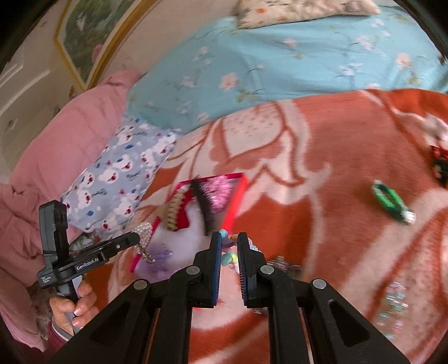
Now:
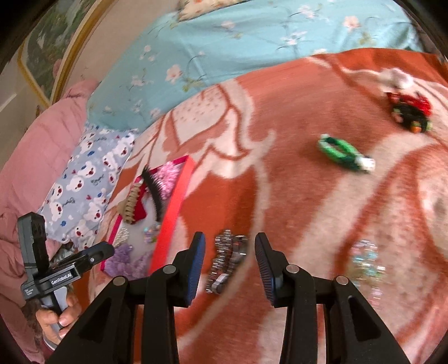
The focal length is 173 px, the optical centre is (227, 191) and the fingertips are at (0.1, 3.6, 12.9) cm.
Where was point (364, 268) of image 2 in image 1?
[393, 304]
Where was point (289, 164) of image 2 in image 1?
[343, 203]
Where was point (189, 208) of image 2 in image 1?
[241, 228]
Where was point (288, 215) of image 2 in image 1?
[340, 252]
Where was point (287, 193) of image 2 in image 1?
[341, 231]
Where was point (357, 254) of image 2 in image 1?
[390, 293]
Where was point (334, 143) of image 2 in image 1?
[385, 191]
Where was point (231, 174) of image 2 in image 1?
[286, 200]
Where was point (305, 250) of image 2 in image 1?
[351, 284]
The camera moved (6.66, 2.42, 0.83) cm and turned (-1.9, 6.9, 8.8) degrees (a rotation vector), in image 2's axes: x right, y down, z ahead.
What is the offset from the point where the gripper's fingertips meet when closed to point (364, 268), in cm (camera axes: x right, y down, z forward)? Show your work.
Match in image 1: (393, 304)
Lens distortion: too large to triangulate
Depth ≈ 10.3 cm
Right of the camera ≈ 12.0 cm
Down from the camera ≈ 6.7 cm
From the fingertips = (right, down, depth) − fingertips = (12.0, 6.7, 10.3) − (0.1, 3.6, 12.9) = (11.9, 3.1, -2.6) cm
If I closed now, would that point be between the fingertips? no
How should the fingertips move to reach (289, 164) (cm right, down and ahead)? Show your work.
Match in image 1: (343, 203)
Lens distortion: too large to triangulate
Depth ≈ 24.5 cm
Right of the camera ≈ 9.2 cm
Down from the camera ≈ -4.1 cm
From the fingertips = (right, down, depth) − fingertips = (9.2, -4.1, 24.5) − (0.1, 3.6, 12.9) = (9.1, -7.7, 11.6) cm
If I closed now, would that point be between the fingertips? no
